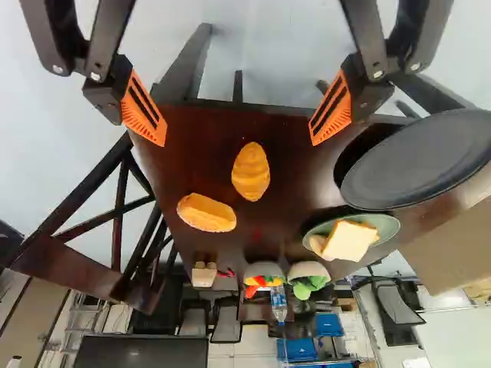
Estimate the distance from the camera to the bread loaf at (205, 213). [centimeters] about 37.3 cm
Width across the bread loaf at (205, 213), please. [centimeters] about 6.9 cm
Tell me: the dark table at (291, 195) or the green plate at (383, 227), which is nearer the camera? the dark table
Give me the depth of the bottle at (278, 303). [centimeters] about 71.9 cm
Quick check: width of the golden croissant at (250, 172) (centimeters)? about 6.4 cm
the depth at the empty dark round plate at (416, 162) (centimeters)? about 32.6 cm
